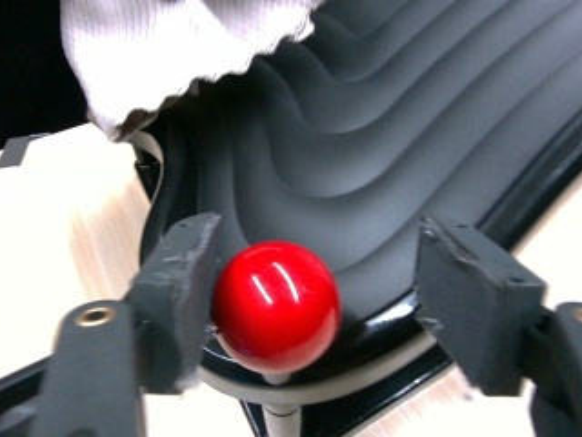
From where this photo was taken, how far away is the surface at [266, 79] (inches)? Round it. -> roughly 8 inches
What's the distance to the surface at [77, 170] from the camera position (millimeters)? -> roughly 345 millimeters
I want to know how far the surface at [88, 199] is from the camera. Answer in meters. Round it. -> roughly 0.32 meters
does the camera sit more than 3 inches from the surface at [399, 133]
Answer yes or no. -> yes
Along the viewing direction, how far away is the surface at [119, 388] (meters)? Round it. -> roughly 0.05 meters
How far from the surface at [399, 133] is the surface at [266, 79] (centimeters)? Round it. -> roughly 8 centimeters
